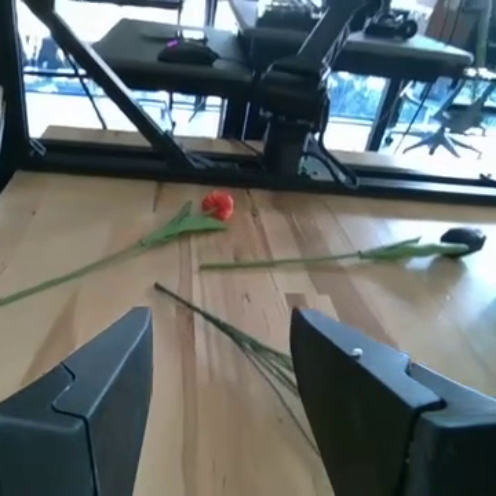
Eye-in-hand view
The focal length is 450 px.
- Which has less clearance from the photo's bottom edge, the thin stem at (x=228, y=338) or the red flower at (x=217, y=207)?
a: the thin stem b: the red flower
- a
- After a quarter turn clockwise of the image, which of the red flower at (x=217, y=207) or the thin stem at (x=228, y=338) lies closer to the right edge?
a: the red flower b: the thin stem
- a
